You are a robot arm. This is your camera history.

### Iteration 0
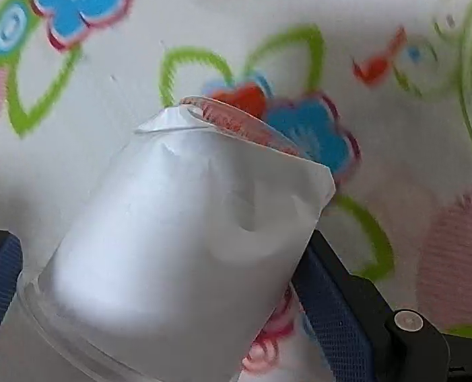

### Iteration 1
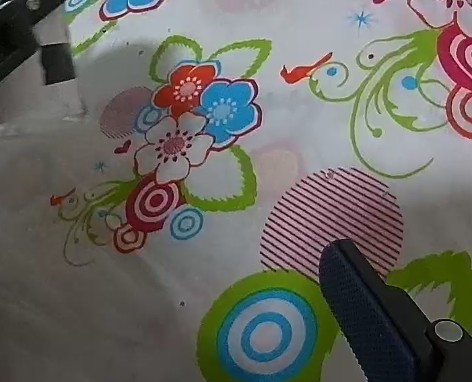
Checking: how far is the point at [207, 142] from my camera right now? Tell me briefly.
20.7 centimetres or so.
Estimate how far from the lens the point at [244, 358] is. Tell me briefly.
Estimated at 15.4 centimetres.
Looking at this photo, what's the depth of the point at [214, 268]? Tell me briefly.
The point at [214, 268] sits about 17.5 centimetres away.
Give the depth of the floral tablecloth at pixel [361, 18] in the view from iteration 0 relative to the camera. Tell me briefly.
Looks like 16.1 centimetres.
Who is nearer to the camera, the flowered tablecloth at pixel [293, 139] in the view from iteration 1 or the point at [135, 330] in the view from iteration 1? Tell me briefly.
Pretty sure it's the point at [135, 330] in the view from iteration 1.
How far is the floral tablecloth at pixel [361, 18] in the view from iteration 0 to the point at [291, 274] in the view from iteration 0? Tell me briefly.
Around 11.5 centimetres, point to point.
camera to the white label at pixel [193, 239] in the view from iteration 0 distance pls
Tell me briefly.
Estimated at 9.4 centimetres.
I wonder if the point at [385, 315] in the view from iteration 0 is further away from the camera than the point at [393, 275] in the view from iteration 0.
No
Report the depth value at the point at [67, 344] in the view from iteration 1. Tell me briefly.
That's 17.2 centimetres.
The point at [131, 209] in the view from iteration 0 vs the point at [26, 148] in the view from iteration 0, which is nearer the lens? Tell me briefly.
The point at [131, 209] in the view from iteration 0 is closer to the camera.
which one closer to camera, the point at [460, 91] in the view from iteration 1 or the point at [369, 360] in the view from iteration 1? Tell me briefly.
Looks like the point at [369, 360] in the view from iteration 1.
